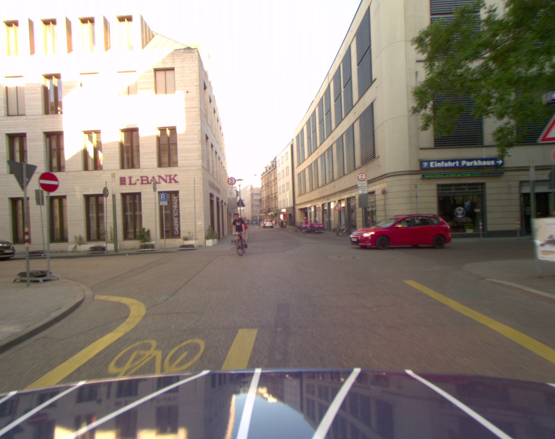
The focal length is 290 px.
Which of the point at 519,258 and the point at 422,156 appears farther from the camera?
the point at 422,156

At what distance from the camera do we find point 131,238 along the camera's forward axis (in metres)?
21.5

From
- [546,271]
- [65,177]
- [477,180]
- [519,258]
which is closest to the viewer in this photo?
[546,271]

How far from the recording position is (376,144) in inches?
833

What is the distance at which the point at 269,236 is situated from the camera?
2409 cm

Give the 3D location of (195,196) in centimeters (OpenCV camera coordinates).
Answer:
(-519, -144, 1799)

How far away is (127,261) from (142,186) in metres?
6.79

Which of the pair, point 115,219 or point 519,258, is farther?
point 115,219

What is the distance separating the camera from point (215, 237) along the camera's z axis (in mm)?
18424

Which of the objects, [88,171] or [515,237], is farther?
[88,171]

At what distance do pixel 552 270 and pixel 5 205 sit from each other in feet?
83.8

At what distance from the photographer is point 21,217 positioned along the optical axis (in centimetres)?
1769

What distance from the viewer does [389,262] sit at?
9228mm

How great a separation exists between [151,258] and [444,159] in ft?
57.9

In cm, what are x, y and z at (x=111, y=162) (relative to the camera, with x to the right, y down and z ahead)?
(-1052, -355, 1770)

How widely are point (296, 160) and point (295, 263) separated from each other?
156ft

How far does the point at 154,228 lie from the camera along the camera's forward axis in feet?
58.6

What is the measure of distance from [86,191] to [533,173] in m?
26.1

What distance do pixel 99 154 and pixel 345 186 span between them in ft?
69.7

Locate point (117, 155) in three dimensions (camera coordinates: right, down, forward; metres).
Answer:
(-10.11, -3.98, 17.75)

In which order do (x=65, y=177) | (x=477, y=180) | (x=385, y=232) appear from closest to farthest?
1. (x=385, y=232)
2. (x=65, y=177)
3. (x=477, y=180)

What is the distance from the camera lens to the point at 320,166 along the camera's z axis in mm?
39597

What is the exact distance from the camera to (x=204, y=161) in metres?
18.7
